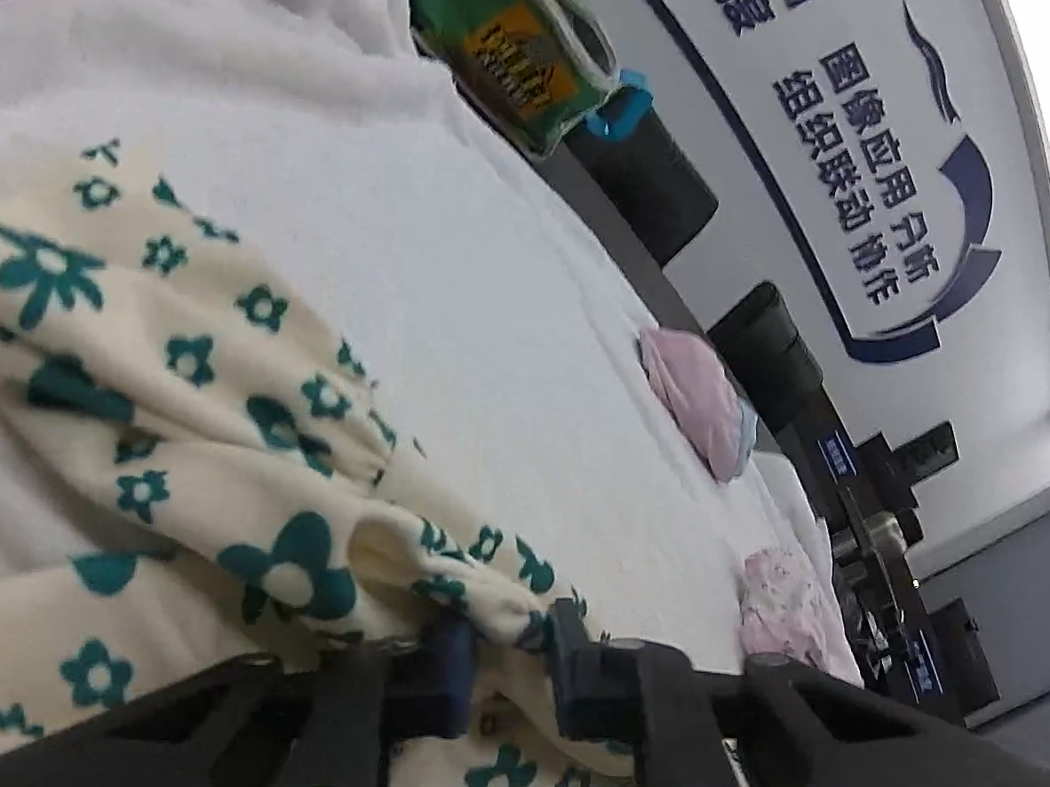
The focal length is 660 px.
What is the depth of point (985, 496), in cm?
385.9
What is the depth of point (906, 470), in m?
3.961
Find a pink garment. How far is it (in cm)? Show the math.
Pixel: (691, 386)
Edge pixels: (653, 328), (744, 458)
Apparent size = √((744 − 653)² + (458 − 328)²) = 159 px
Actual size ≈ 16.7 cm
Distance = focal length × actual size / apparent size = 660 × 16.7 / 159 = 69.3 cm
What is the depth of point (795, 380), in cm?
202.0
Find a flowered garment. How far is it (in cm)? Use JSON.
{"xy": [134, 342], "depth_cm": 12.6}
